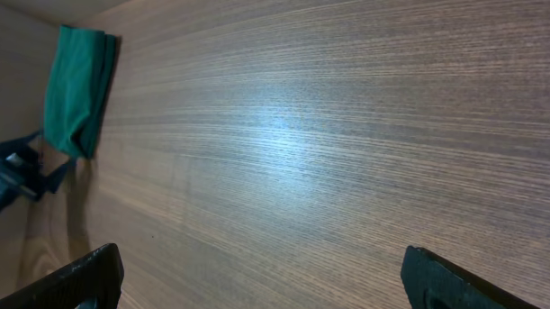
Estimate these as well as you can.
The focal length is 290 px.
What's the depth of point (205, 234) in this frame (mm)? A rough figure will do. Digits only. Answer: 368
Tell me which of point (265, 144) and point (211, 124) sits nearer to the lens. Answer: point (265, 144)
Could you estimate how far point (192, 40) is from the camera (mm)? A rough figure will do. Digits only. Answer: 427
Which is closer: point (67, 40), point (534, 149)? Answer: point (534, 149)
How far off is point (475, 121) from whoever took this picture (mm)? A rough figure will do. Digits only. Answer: 217
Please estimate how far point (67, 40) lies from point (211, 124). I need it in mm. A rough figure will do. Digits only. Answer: 458
